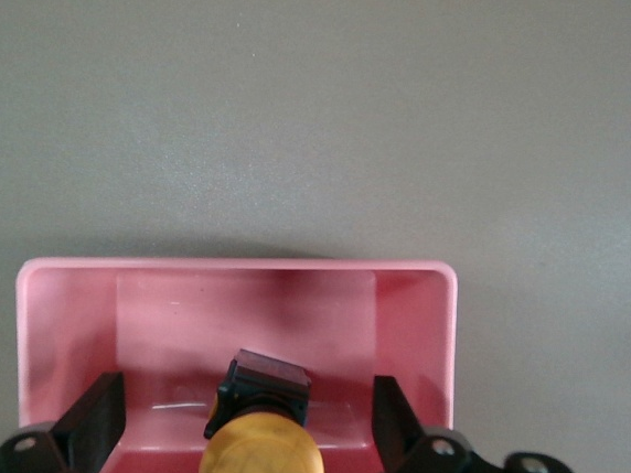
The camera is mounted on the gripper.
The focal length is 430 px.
what in-plane offset gets the end effector aligned with the pink tray located at x=234, y=266 in the wrist cam view
1. left by 0.2 inches, down by 1.9 inches
2. left by 0.2 inches, up by 1.9 inches
Answer: 2
For the yellow button located at x=261, y=468, what's the left/right correction for the gripper?
Answer: Right by 0.2 inches
Up or down, and how much, to bring the fingers in line with the yellow button located at x=261, y=468 in the wrist camera picture?
Answer: Down by 0.3 inches
